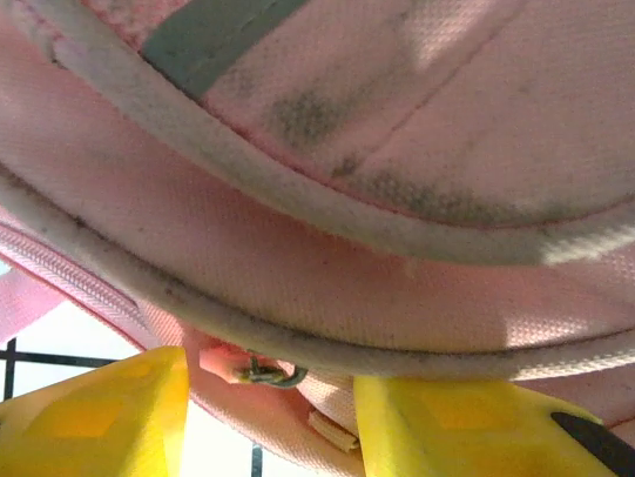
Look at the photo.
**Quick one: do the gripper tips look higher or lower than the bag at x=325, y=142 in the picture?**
The gripper tips are lower in the picture.

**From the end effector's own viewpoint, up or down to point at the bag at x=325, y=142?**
To point straight at the bag, the robot's hand shifts in its camera picture up.

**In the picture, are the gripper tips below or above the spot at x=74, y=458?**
In the picture, the gripper tips are above the spot at x=74, y=458.

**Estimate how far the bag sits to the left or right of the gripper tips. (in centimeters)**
The arm's lateral step to align the jaws with the bag is 0.8 cm right.

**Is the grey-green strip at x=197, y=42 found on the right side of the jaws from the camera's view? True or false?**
false

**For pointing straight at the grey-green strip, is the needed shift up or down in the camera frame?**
In the gripper's camera frame, the direction toward the grey-green strip is up.

